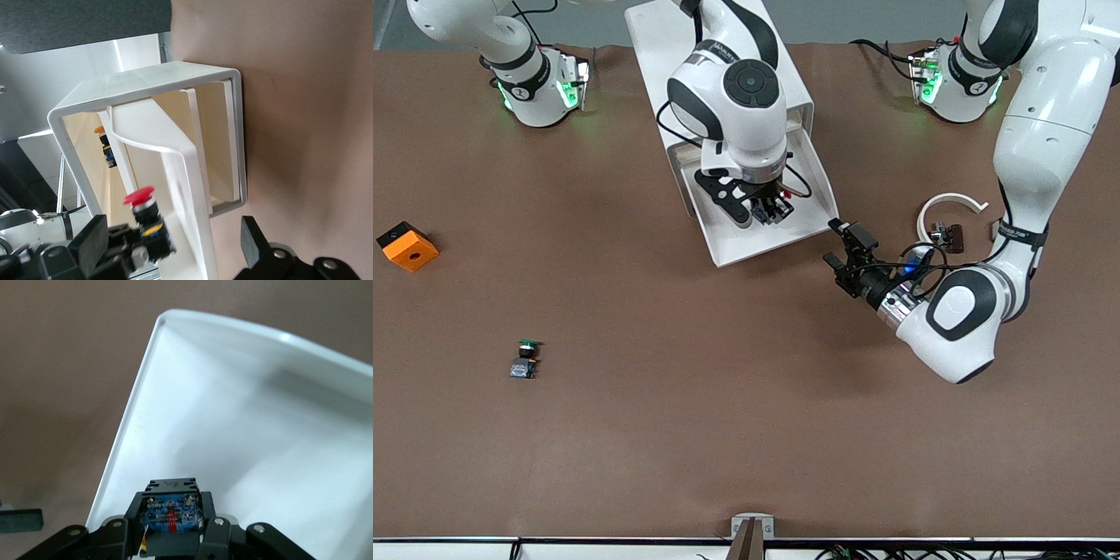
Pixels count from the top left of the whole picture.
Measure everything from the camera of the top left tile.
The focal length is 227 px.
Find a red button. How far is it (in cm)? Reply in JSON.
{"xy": [140, 198], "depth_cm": 32.0}
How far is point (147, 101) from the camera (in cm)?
33.0
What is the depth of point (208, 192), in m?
0.427
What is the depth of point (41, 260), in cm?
10.2
